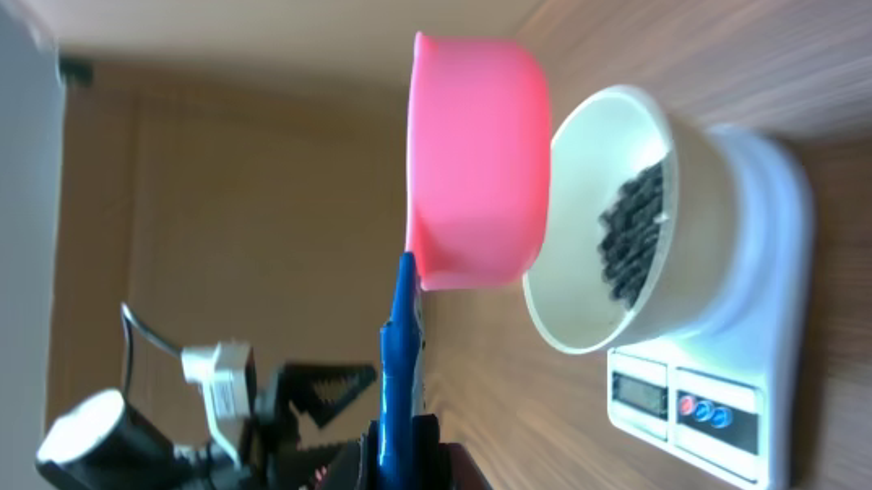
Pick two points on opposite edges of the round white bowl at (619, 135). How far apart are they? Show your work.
True span: about 13.1 cm
Opposite edges: (611, 347), (661, 109)
Apparent span = sqrt((661 - 611)^2 + (347 - 109)^2) = 243 px
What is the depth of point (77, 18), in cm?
84.4
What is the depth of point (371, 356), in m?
1.103
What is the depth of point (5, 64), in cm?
163.4
